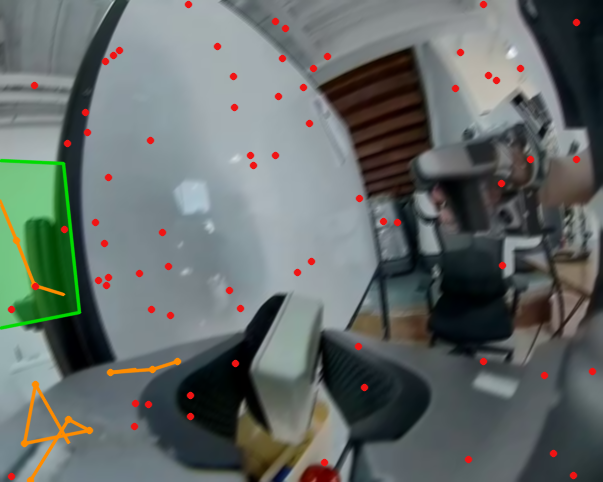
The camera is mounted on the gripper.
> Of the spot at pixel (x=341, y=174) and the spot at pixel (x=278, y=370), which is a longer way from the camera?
the spot at pixel (x=341, y=174)
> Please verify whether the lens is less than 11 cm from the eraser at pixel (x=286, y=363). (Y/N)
Y
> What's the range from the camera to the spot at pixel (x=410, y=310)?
163.7 cm
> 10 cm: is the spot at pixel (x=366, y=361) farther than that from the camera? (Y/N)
N
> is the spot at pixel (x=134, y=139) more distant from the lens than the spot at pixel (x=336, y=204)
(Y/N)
N
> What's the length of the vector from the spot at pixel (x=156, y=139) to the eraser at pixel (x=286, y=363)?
20.9 cm
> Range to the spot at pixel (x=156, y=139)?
13.1 cm
